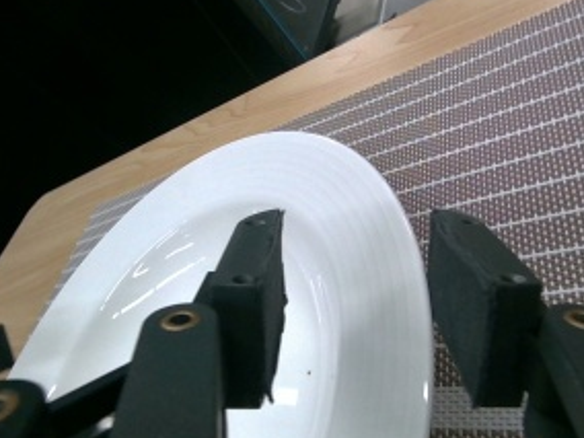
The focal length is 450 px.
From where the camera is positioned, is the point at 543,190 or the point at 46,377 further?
the point at 46,377

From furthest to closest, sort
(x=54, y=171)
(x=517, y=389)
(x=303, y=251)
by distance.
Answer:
(x=54, y=171), (x=303, y=251), (x=517, y=389)

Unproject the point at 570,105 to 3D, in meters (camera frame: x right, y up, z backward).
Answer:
(0.096, 0.039, -0.148)

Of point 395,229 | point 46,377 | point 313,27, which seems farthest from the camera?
point 313,27

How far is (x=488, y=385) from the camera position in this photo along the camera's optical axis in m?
0.072

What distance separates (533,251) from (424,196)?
0.157 feet

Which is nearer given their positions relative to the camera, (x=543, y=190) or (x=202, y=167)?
(x=543, y=190)

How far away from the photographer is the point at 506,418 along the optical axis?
110 millimetres

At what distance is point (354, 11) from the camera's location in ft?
5.604

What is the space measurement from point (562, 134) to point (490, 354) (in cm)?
10.7

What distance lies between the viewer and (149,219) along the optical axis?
0.224 metres

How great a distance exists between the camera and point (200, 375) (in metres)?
0.061

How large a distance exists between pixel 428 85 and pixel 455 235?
0.137 m

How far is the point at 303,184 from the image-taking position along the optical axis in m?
0.161

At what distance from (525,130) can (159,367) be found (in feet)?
0.480

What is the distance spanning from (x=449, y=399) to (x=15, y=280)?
0.410 metres

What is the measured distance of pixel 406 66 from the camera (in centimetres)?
22.0

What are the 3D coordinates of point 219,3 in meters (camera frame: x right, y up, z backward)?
(-0.194, 0.579, -1.208)

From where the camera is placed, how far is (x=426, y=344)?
0.261 feet

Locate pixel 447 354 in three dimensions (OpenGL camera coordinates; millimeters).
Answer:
(43, -38, -121)

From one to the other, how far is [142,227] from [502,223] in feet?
0.539

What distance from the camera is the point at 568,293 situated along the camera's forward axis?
11.7 centimetres

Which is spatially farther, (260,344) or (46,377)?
(46,377)
